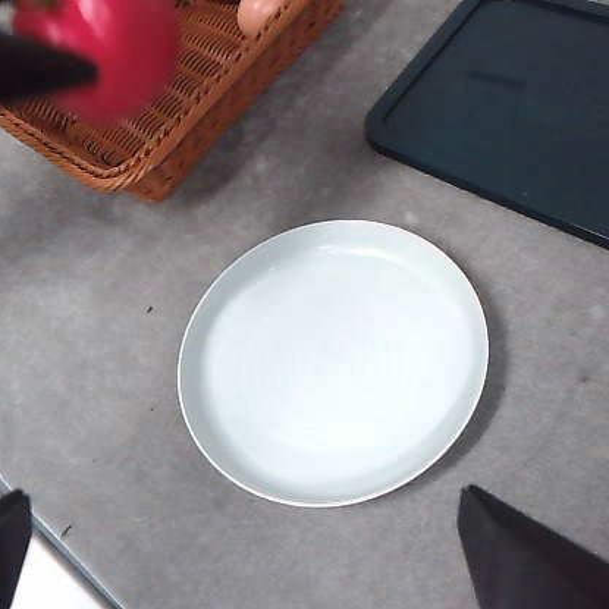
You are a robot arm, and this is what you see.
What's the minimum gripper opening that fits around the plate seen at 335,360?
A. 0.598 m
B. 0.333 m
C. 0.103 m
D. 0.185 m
D. 0.185 m
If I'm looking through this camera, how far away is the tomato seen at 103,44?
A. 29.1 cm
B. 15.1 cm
A. 29.1 cm
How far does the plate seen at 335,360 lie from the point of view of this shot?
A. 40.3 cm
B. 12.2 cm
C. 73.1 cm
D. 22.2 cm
A. 40.3 cm
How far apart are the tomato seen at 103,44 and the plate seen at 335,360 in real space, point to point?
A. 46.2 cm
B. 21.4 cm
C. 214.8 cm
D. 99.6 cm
B. 21.4 cm
